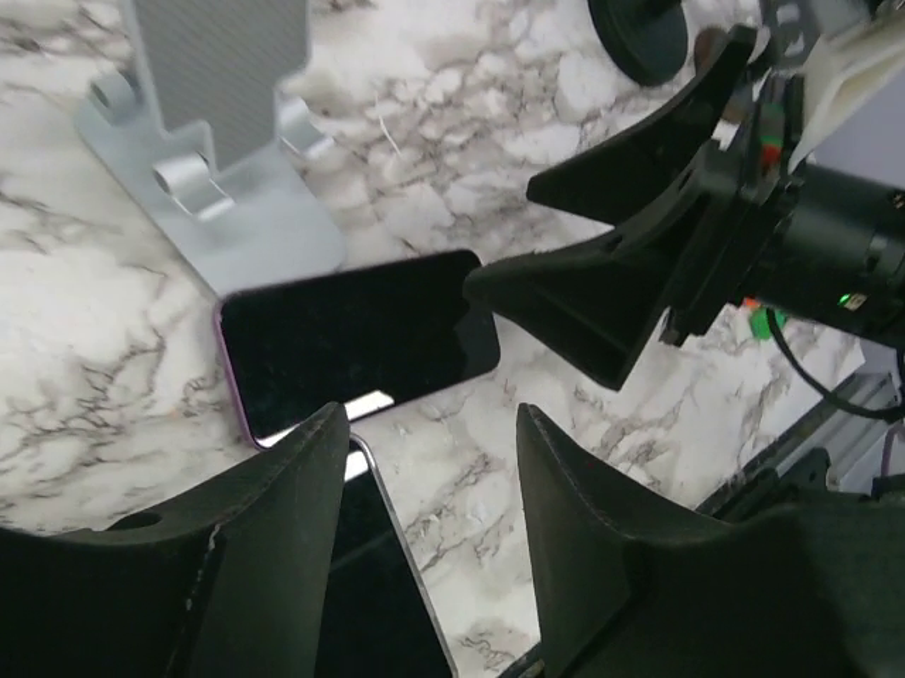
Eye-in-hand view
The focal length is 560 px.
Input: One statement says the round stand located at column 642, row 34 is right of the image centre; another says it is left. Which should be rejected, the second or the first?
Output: the second
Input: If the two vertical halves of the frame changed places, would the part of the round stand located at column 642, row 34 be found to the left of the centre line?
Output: yes
